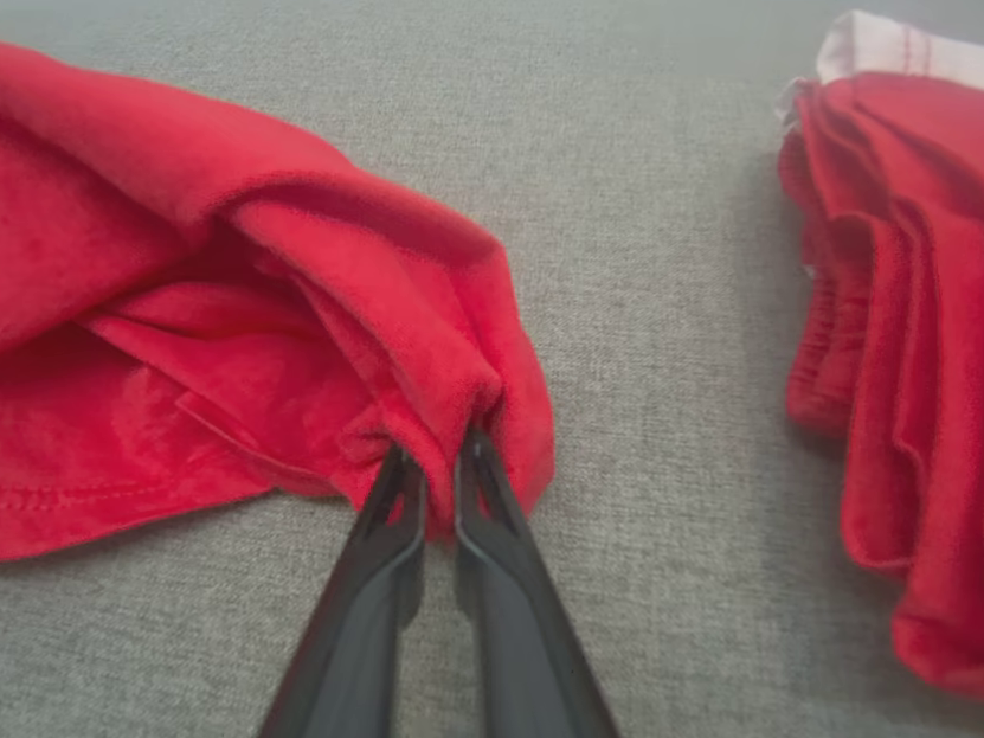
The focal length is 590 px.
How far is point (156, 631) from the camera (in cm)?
11.6
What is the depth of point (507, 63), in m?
0.229
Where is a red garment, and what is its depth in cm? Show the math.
Position in the image: (87, 309)
Edges: (113, 76), (113, 531)
Size in the image = 531 - 76 = 455 px
True size ≈ 8.8 cm
Depth = focal length × true size / size in the image = 590 × 8.8 / 455 = 11.4 cm
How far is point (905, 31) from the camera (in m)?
0.123
